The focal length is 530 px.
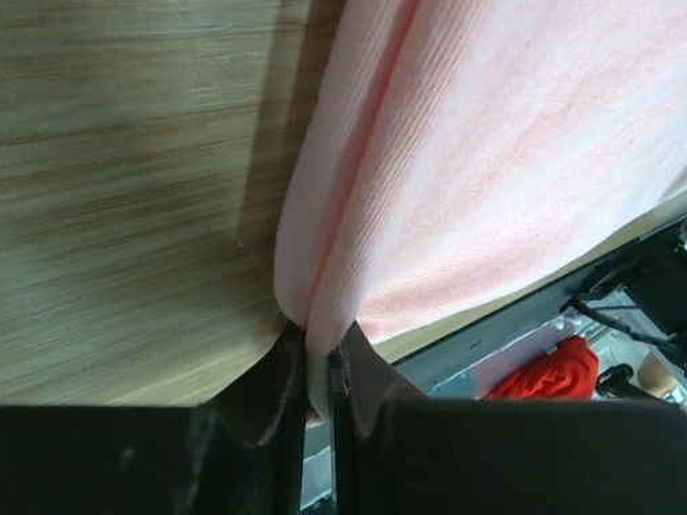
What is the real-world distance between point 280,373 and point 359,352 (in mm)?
19

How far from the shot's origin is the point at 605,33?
0.10m

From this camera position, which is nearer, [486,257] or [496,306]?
[486,257]

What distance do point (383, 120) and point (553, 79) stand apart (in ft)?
0.16

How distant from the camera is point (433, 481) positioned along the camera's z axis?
1.29 inches

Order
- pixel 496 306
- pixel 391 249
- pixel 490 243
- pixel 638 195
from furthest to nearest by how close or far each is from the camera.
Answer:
pixel 496 306 → pixel 638 195 → pixel 490 243 → pixel 391 249

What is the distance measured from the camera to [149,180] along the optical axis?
71 mm

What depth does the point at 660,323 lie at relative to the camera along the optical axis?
0.45 m

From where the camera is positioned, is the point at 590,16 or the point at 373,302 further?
the point at 373,302

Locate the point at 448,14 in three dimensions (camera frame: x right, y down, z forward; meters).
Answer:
(0.014, -0.032, 0.069)

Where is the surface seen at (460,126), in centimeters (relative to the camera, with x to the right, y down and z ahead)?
(2.2, -2.5, 10.2)

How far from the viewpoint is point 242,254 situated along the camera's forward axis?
0.333ft

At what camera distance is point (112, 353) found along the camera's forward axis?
10.5 cm

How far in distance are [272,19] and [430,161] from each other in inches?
1.92

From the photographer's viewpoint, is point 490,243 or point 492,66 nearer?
point 492,66

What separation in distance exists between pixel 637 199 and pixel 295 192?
20.5cm

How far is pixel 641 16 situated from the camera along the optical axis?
10.7 cm

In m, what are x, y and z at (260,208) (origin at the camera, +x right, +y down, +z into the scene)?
(-0.014, -0.008, 0.092)

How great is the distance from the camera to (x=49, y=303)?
3.16 inches

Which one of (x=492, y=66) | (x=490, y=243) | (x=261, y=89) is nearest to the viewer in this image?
(x=261, y=89)

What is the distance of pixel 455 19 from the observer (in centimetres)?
6.9

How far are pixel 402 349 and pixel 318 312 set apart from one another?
0.16 m

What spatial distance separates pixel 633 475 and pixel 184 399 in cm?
13.7
